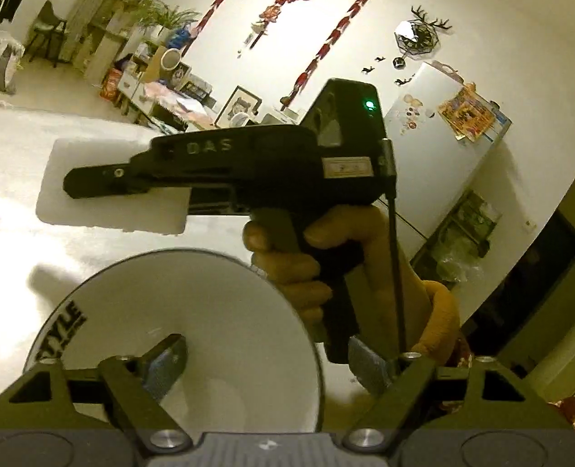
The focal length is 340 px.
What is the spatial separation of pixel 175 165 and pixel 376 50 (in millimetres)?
2745

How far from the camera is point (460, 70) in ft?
6.668

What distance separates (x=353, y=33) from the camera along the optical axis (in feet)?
7.945

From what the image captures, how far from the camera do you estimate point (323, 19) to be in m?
2.529

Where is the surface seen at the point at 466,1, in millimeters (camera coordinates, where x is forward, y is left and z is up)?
(1929, -1456, 1889)

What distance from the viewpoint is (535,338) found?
7.990 ft

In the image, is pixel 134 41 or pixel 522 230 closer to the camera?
pixel 522 230

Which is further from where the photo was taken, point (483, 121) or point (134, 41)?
point (134, 41)

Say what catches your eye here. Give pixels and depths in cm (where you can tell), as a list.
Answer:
- white rectangular sponge (113, 200): 15.0 cm
- round white ceramic bowl (195, 331)

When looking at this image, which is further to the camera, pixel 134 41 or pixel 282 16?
pixel 134 41

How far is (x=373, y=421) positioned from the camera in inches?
2.34

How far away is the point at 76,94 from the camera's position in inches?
116.03

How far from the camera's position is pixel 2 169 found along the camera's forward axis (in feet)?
0.613

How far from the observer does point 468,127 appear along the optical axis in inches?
61.19

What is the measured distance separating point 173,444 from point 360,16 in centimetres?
306.3

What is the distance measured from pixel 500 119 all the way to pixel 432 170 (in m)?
0.506

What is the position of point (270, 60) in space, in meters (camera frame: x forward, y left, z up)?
(2.787, 0.137, 1.588)

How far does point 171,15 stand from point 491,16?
3.219 m
